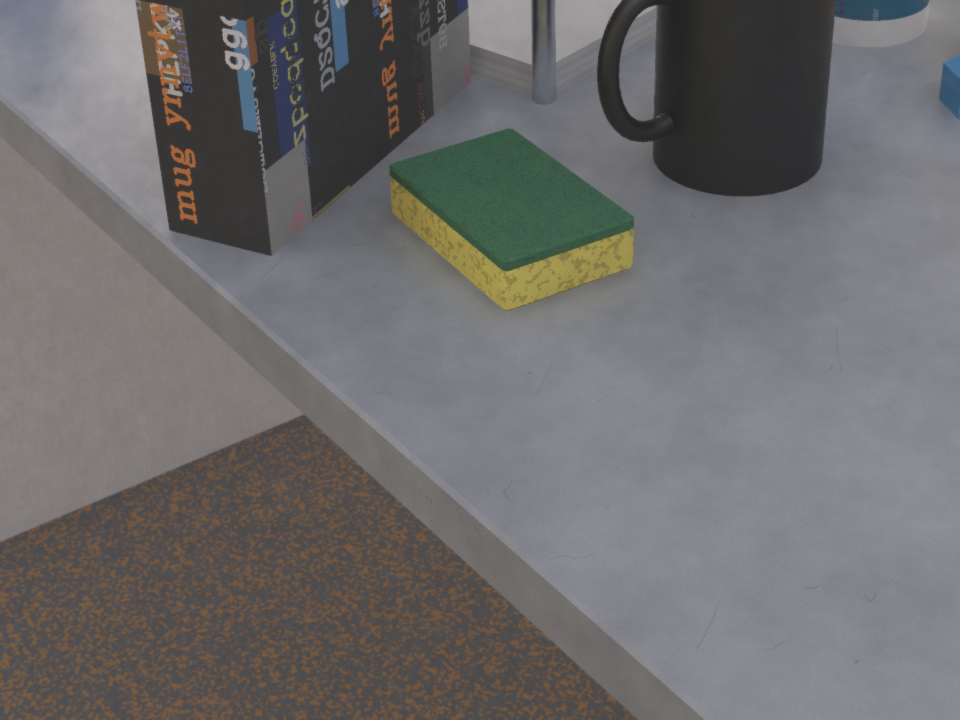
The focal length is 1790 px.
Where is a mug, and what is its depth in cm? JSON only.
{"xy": [729, 91], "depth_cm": 79.7}
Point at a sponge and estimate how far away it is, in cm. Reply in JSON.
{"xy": [511, 218], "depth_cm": 76.3}
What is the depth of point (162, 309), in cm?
176.7
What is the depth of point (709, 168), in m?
0.822
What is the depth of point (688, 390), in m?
0.700
